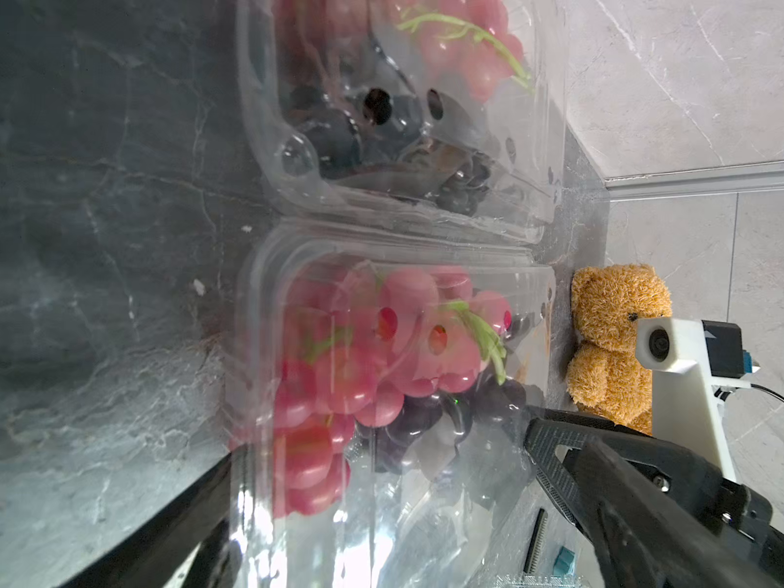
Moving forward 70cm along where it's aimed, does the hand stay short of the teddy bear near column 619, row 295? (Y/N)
N
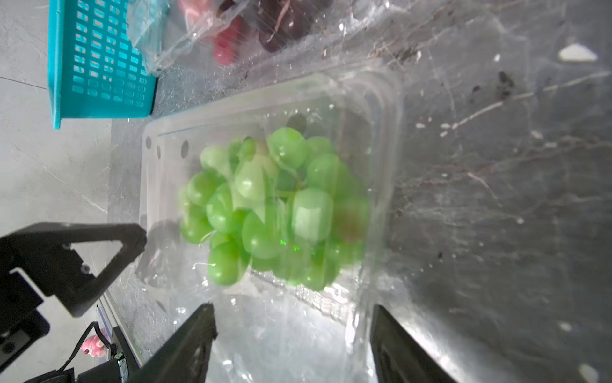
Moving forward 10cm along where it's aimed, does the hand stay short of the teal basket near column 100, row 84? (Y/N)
Y
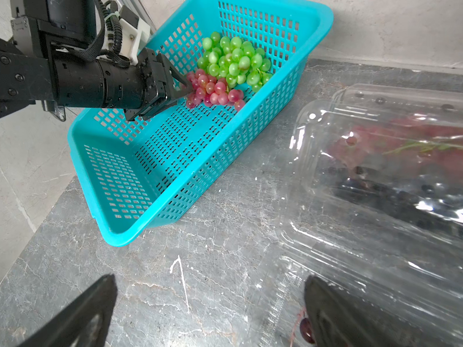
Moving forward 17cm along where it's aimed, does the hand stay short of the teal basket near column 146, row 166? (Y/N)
Y
